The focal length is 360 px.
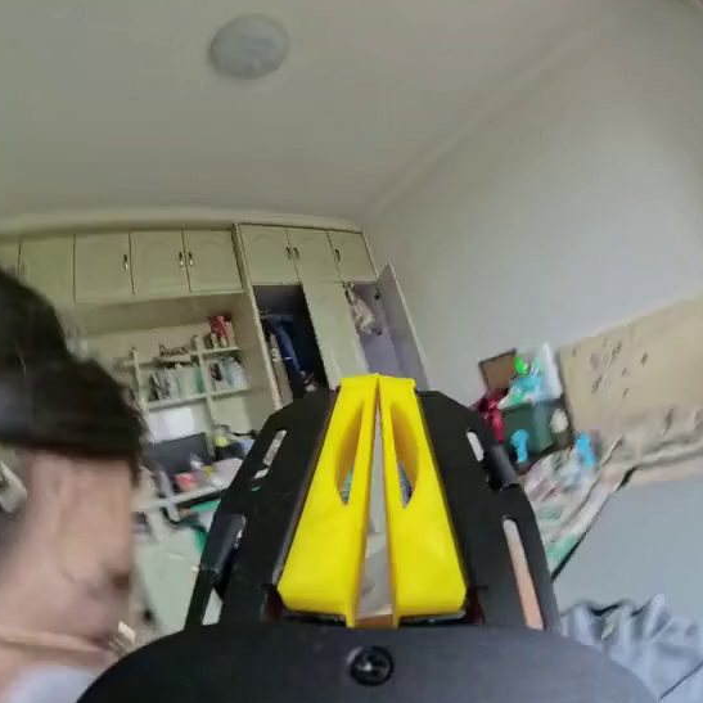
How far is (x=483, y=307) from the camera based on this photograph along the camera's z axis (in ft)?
9.993

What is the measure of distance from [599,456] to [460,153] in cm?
287.2

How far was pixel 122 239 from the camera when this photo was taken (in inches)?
113.10

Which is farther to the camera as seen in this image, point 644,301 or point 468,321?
point 468,321

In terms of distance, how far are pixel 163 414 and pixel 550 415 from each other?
322.7 cm

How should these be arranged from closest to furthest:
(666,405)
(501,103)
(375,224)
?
(666,405), (501,103), (375,224)

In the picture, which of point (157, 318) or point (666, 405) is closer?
point (666, 405)

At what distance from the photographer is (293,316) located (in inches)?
138.36

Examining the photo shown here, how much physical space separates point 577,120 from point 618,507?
2748mm

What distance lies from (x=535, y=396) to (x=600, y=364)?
545mm

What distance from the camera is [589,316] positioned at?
232.7 centimetres

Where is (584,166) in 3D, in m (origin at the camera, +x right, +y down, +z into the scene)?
(1.726, -1.444, 2.240)

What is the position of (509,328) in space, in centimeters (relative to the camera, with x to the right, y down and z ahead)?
(131.0, -21.0, 285.9)

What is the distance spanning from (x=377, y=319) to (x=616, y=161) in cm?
272.6

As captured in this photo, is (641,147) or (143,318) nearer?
(641,147)

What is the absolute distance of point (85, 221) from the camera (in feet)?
8.637

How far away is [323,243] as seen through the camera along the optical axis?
12.369 ft

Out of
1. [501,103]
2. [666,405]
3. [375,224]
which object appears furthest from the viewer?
[375,224]

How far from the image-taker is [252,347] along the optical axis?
3.251 m

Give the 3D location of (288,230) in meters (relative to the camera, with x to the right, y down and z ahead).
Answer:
(-0.642, -1.233, 3.602)

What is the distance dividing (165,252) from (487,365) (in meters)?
3.035

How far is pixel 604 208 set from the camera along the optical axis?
216.4 cm

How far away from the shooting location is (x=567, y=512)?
4.489 feet
